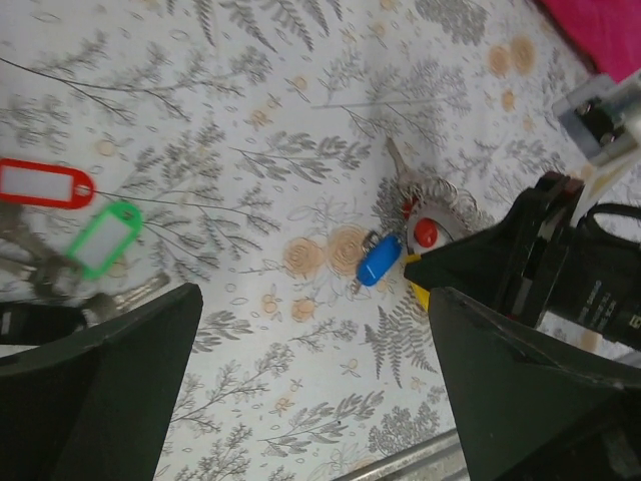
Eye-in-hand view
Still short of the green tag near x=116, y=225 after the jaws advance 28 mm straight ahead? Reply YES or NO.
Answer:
YES
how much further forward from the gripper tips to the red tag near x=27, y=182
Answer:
Around 7.2 cm forward.
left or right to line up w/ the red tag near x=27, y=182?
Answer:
It's left for the red tag near x=27, y=182.
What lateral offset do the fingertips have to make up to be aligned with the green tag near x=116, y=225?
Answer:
11.3 cm left to line up with the green tag near x=116, y=225.
